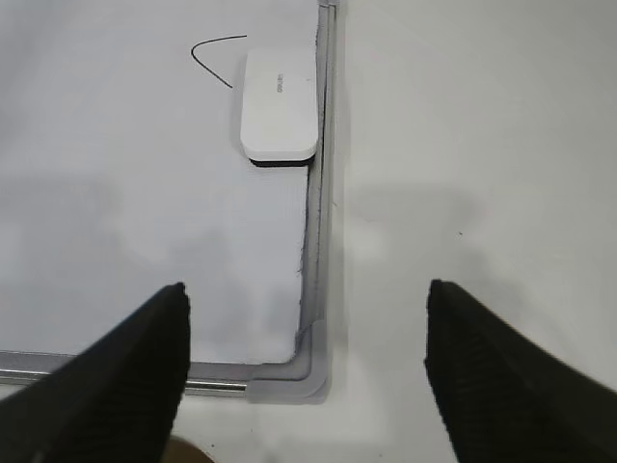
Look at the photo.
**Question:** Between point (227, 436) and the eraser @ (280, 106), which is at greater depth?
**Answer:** eraser @ (280, 106)

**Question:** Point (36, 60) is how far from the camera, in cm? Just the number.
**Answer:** 45

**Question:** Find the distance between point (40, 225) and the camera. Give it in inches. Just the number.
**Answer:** 14

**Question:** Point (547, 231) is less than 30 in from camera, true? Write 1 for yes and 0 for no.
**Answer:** 1

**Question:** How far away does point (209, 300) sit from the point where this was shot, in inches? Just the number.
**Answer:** 12

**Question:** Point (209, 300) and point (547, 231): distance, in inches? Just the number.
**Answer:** 10

